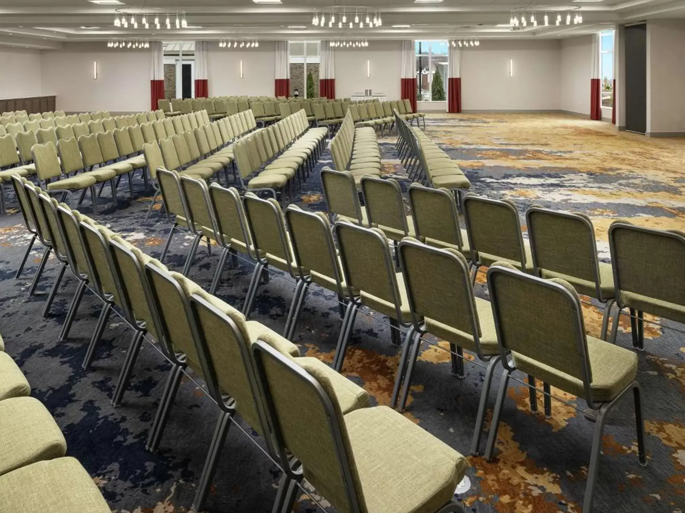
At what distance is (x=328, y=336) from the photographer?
4.20 meters

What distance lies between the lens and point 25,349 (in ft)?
13.4

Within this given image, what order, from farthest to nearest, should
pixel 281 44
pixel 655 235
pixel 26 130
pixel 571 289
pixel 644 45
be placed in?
pixel 281 44
pixel 644 45
pixel 26 130
pixel 655 235
pixel 571 289

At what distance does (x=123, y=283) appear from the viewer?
334 cm

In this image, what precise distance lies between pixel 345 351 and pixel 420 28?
66.0ft

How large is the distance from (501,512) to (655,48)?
1889cm

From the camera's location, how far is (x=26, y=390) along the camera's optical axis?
2.58m

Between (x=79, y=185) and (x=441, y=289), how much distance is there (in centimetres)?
620

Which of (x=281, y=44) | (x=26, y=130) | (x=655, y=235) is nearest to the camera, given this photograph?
(x=655, y=235)

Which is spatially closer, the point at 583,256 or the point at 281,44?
the point at 583,256

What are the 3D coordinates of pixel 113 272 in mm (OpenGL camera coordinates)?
(-1202, -82, -3373)

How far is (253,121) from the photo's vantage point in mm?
15944

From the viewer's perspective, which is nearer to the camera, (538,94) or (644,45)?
(644,45)

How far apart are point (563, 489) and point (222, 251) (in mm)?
3515

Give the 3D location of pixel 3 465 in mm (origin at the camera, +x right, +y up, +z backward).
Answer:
(-1066, -655, -2063)

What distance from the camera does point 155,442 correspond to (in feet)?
9.68

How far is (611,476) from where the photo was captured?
106 inches

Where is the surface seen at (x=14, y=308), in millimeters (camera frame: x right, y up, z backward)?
(-2439, -384, -4788)

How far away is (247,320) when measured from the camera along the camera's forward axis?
407 cm

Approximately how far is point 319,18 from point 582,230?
12381mm

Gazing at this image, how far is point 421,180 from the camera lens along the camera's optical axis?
982 centimetres

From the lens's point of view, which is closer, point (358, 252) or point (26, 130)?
point (358, 252)

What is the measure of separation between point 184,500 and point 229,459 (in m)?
0.31
